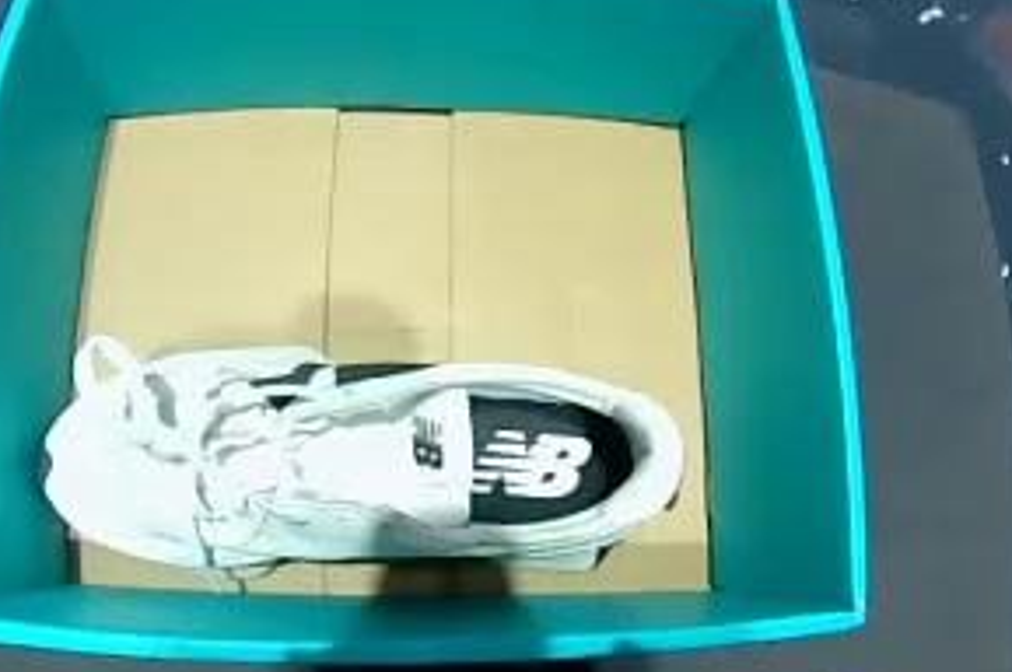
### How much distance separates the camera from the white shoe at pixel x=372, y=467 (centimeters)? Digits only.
28.0

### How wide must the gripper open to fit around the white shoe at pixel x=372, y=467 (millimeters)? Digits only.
74

